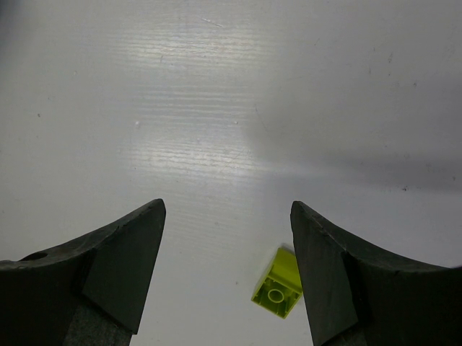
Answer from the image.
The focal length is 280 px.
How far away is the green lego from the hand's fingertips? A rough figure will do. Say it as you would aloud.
Thirteen centimetres.

